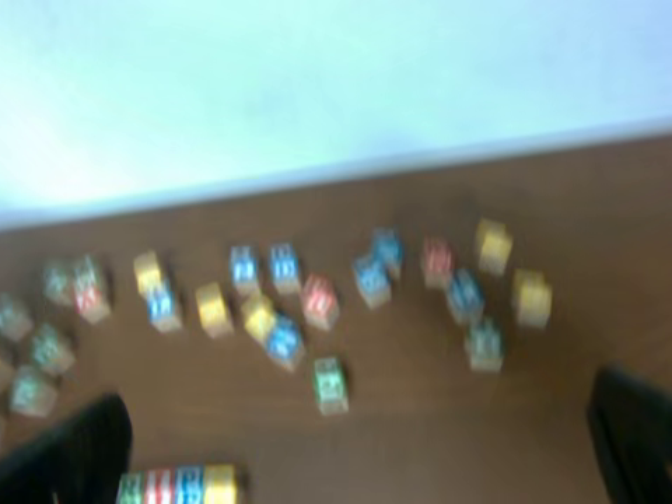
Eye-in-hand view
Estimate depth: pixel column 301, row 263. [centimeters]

59.9 cm

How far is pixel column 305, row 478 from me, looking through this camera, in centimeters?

44.6 cm

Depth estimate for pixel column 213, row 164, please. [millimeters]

655 mm

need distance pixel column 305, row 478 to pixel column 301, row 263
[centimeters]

25.8 cm

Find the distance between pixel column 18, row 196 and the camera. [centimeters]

68.8 cm

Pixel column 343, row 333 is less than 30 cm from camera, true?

nope

